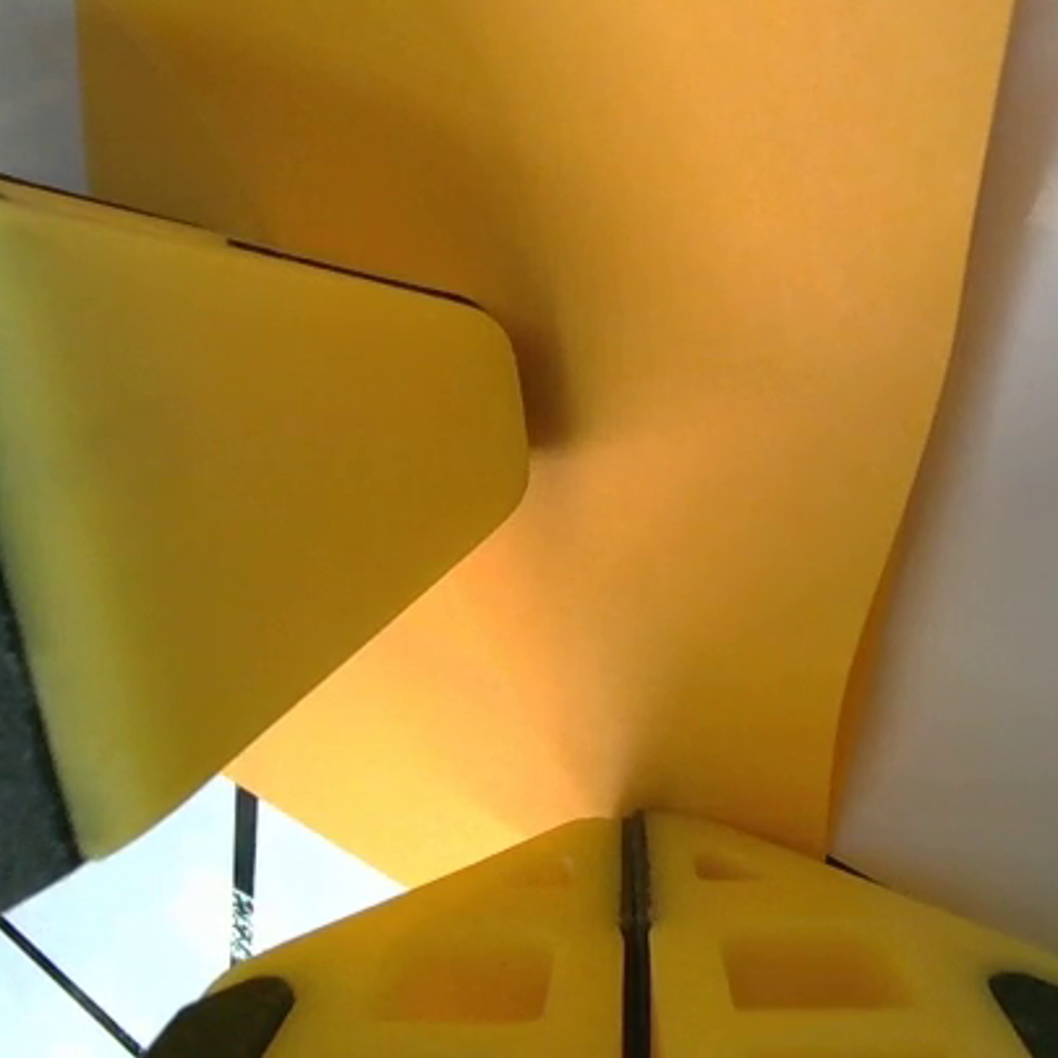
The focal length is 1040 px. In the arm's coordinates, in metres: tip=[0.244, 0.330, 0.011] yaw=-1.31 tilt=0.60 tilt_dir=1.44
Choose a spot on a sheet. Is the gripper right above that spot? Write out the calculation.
Sheet: pixel (696, 372)
Going straight down, the gripper lands at: (647, 861)
Error right in the image ≈ 0.007 m
Error up in the image ≈ 0.046 m
Image right, in the arm's axes = (cos(yaw), sin(yaw)) = (cos(-1.31), sin(-1.31)) = (0.258, -0.966)
Image up, in the arm's axes = (-sin(yaw), cos(yaw)) = (0.966, 0.258)
Move = error right × image right + error up × image up = 0.007 × (0.258, -0.966) + 0.046 × (0.966, 0.258) = (0.046, 0.005) m
Goal = tip + move = (0.244, 0.330) + (0.046, 0.005) = (0.290, 0.335) m
Length of the move = √(0.046² + 0.005²) = 0.046 m
Lined up (within 0.02 m)? 0.046 ≥ 0.02, so no
